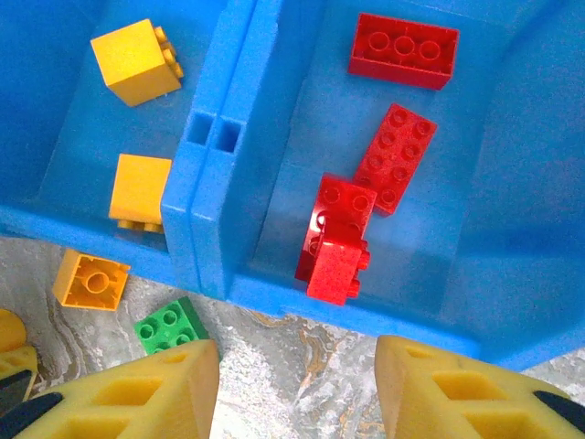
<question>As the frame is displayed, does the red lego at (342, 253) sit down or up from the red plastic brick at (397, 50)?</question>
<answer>Down</answer>
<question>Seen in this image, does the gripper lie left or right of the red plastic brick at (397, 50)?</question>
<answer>Left</answer>
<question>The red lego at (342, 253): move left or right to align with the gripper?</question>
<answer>Left</answer>
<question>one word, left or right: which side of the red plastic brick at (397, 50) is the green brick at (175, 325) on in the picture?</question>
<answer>Left</answer>
